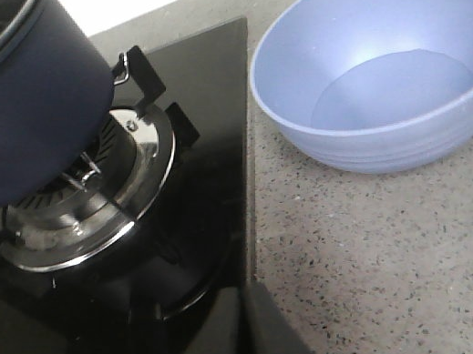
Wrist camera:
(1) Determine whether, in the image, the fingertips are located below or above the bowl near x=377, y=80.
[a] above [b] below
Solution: b
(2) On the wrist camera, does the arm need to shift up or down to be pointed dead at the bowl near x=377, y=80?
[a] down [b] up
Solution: b
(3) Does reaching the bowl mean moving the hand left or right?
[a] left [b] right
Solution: b
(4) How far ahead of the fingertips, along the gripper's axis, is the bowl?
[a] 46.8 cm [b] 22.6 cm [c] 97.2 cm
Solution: b
